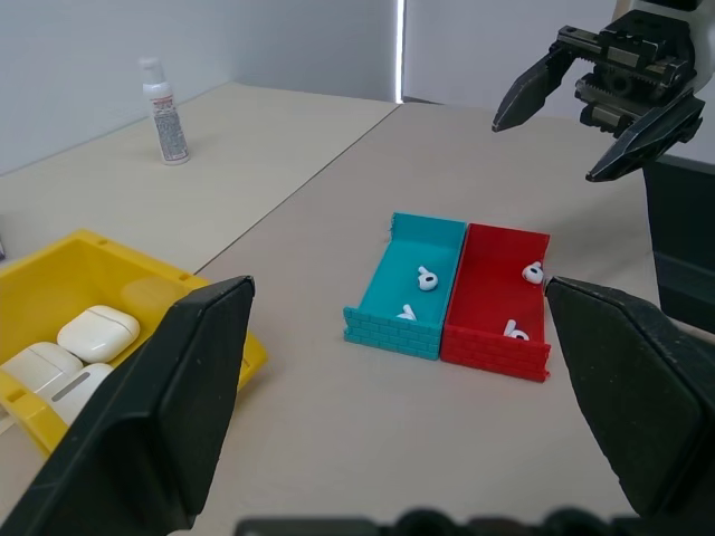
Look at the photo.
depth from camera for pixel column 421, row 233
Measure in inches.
16.6in or so.

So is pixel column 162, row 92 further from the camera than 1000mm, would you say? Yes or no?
No.

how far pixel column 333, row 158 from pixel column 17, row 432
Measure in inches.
It comes to 18.3in.

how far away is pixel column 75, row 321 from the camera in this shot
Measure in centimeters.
32.1cm from the camera.

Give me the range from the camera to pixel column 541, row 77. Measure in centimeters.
Looks like 27.1cm.

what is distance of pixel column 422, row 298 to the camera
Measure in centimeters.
36.1cm.

